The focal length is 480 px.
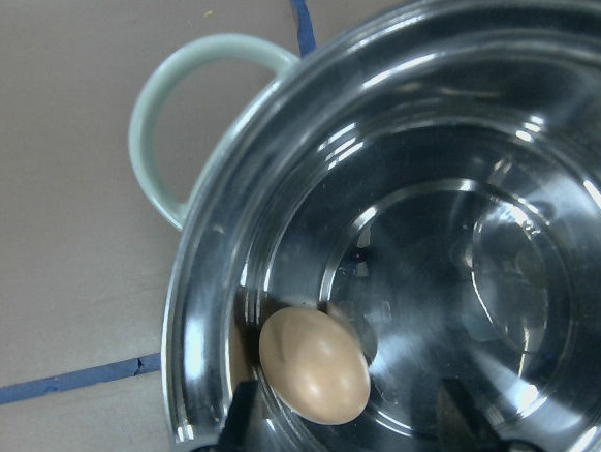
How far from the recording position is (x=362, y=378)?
0.705ft

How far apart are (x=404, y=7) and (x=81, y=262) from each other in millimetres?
224

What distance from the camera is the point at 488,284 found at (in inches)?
9.68

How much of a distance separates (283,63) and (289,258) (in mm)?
93

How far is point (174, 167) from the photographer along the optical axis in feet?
0.919

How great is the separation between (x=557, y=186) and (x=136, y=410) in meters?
0.260

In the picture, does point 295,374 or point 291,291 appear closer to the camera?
point 295,374

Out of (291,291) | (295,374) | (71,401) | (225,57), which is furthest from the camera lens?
(71,401)

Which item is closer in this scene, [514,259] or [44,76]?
[514,259]

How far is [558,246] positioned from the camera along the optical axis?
24.2 cm

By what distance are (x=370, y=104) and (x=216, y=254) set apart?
82 mm

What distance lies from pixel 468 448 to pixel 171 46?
25.9cm

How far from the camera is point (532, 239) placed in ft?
0.802

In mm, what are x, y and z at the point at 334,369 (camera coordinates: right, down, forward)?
(15, 63, 208)

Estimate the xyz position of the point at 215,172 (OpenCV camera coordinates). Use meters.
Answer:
(-0.028, -0.017, 0.155)

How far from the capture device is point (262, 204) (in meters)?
0.177

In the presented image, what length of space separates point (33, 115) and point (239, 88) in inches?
4.74

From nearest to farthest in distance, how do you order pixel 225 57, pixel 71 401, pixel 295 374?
pixel 225 57, pixel 295 374, pixel 71 401

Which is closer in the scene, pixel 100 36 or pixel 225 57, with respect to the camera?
pixel 225 57

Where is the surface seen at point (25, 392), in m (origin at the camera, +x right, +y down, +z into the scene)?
(-0.160, 0.097, 0.280)

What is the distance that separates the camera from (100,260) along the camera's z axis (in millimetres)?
280

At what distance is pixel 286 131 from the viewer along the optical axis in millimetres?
166

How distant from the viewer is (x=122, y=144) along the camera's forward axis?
0.925 ft
